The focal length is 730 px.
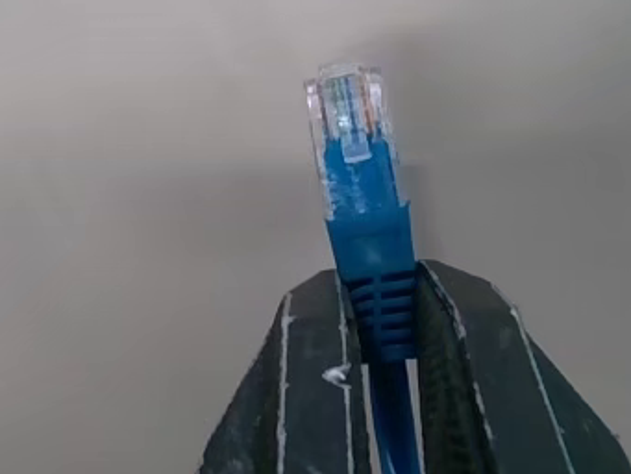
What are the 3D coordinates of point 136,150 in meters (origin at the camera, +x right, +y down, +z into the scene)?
(-0.030, -0.015, 0.123)

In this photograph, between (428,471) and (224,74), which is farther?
(224,74)

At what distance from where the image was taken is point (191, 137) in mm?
123

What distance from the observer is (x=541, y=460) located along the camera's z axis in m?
0.063

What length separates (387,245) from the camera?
0.307 ft

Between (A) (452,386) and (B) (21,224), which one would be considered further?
(B) (21,224)

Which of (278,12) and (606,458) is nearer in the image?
(606,458)

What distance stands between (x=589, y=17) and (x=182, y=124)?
75mm

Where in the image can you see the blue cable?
(367,254)

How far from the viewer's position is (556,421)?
6.6cm

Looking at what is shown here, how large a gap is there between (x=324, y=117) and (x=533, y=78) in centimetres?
4.4

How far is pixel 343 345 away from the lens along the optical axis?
77 millimetres

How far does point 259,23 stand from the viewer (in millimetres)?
129

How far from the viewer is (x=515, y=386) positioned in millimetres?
69

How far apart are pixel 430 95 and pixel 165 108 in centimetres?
4.5

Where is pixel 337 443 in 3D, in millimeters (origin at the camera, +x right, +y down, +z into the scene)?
(2, 18, 65)

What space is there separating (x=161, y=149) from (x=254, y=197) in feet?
0.060

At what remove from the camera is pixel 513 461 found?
6.3 cm
